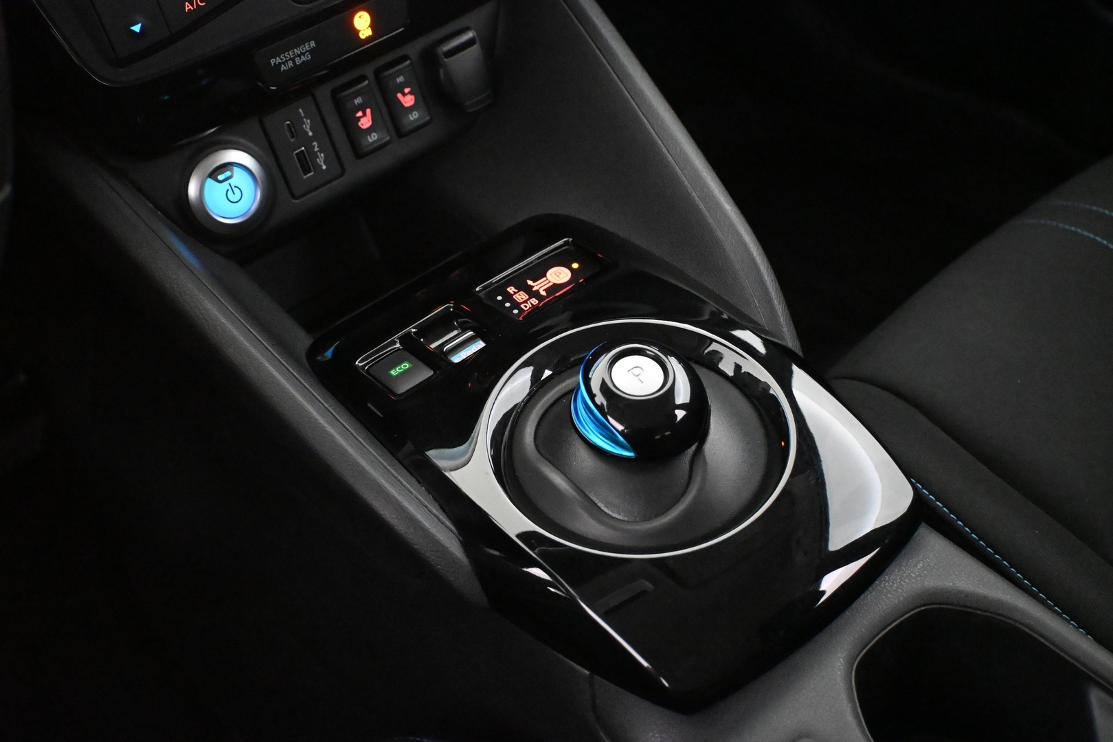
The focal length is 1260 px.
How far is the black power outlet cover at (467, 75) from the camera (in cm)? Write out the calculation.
Opposite edges: (451, 38), (478, 109)
Physical size ≈ 3.7 cm
Apparent size = √((478 - 451)² + (109 - 38)²) = 76 px
Depth = focal length × physical size / apparent size = 1260 × 3.7 / 76 = 61.3 cm
